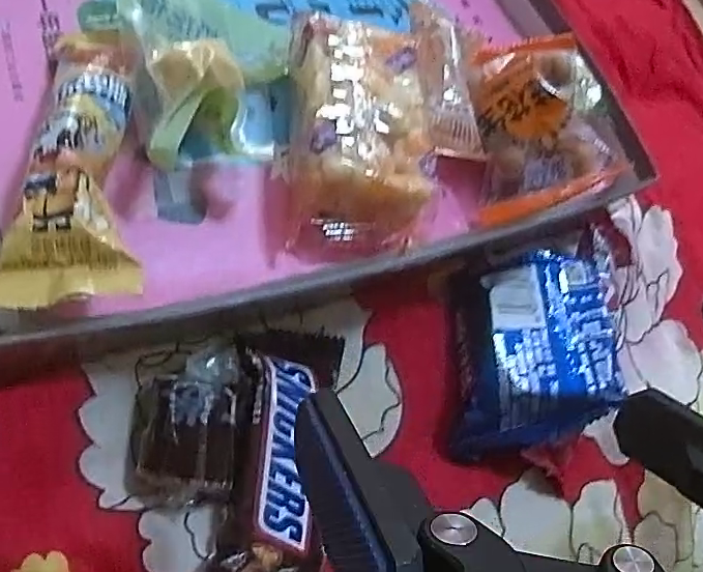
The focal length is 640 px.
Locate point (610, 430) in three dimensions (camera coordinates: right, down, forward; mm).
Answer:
(114, 61, 255)

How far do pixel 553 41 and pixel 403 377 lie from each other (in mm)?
169

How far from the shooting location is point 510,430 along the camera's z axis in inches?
8.41

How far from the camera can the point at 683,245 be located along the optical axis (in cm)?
32.3

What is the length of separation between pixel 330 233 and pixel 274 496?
85 mm

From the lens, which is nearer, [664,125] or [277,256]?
[277,256]

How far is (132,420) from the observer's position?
0.555 ft

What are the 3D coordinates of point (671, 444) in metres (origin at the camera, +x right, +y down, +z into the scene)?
(0.084, 0.040, 0.145)

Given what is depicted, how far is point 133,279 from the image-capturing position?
147 millimetres

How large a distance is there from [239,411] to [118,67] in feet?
0.37

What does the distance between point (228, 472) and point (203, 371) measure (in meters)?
0.03

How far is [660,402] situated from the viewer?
0.15 metres

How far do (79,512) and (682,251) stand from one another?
317 mm

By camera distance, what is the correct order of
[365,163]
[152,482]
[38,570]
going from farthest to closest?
[365,163], [152,482], [38,570]

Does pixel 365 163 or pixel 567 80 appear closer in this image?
pixel 365 163

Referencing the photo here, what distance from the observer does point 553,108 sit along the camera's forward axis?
9.93 inches

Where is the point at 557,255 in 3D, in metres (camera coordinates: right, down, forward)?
(0.081, -0.010, 0.239)

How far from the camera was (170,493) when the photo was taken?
0.544 ft

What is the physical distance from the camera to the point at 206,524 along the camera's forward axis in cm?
16.7

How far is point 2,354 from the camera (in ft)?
0.45

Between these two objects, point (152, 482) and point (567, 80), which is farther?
point (567, 80)

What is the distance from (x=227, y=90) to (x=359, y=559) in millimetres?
154

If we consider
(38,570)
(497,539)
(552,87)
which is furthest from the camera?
(552,87)
